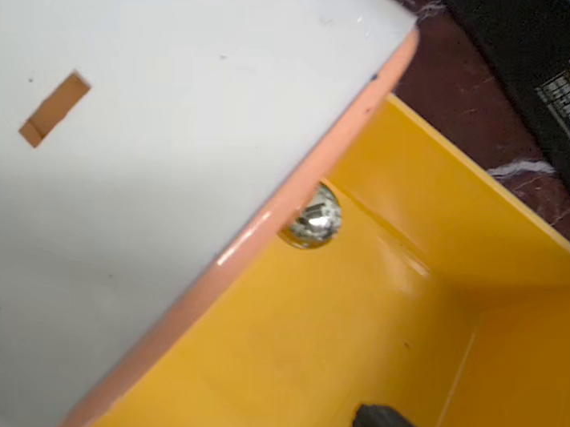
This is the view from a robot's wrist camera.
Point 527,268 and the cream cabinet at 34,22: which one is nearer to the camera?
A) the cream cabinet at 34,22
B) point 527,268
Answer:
A
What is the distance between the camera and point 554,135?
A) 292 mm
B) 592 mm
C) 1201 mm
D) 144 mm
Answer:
B
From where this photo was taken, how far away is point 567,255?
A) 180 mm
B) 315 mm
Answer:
B
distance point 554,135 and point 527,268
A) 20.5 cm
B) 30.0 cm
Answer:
B
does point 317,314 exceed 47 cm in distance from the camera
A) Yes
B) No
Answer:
B
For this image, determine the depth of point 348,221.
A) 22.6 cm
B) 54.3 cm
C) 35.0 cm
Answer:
C
